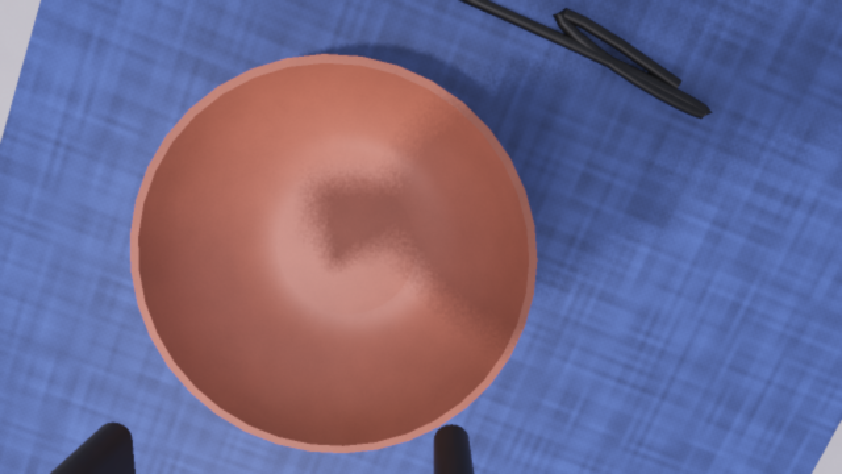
For the TCP to aim directly at the point at (41, 161), the required in-plane correction is 0.133 m left and 0.059 m up.
Lining my fingers up with the point at (251, 336) takes a sideways move of 0.042 m left.
To be level with the point at (23, 94), the gripper must still advance 0.130 m.
The horizontal offset in the image from the tool tip to the point at (23, 94) is 0.138 m left.
From the fingertips, the distance to the bowl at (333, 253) comes to 0.129 m.
Looking through the wrist camera, the vertical separation between the gripper's forward line and the point at (23, 94) is 0.087 m up.
